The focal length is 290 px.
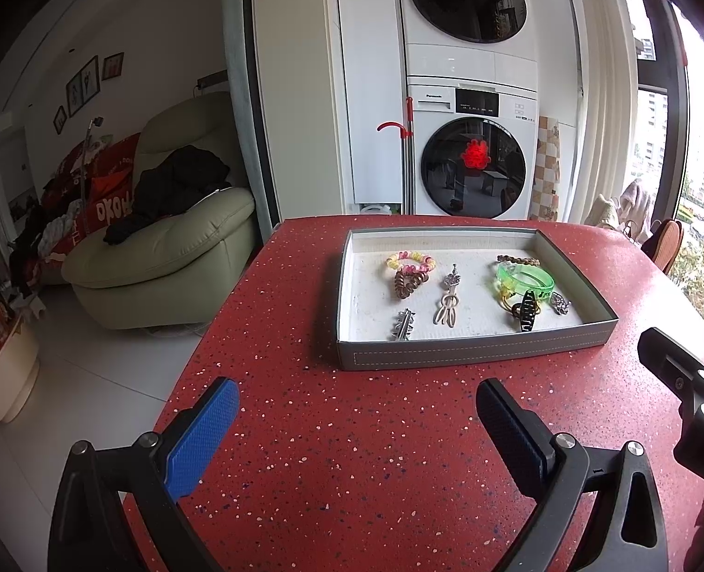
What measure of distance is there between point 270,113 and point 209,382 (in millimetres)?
948

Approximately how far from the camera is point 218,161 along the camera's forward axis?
1136 millimetres

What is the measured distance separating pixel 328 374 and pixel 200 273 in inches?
31.68

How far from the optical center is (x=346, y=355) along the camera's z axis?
0.745 ft

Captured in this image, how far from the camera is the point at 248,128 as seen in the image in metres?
0.91

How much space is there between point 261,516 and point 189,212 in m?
0.99

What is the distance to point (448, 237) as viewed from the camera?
1.271 feet

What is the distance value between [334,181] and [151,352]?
1.07 m

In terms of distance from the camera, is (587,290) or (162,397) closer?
(587,290)

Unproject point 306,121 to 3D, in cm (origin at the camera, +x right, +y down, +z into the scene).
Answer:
(-15.8, -56.9, 86.4)

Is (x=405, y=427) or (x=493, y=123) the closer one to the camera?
(x=405, y=427)

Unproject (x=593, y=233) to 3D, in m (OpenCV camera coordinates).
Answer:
(0.504, -0.117, 0.434)

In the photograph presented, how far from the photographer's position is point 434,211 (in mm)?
1275

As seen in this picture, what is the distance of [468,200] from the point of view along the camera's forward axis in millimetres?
1216

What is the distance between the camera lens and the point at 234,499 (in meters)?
0.15

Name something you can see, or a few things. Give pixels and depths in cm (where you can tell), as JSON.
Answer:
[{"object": "green sofa", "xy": [169, 253], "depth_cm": 80.3}, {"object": "silver hair clip", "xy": [403, 325], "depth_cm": 26.6}, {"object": "brown coil tie", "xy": [408, 284]}, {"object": "braided band", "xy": [518, 260]}, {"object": "pink-yellow coil bracelet", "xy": [410, 260]}, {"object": "red table", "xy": [377, 444], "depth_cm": 18.3}]

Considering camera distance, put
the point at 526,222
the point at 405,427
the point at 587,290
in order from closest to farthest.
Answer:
the point at 405,427 → the point at 587,290 → the point at 526,222

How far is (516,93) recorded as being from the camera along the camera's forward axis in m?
0.88
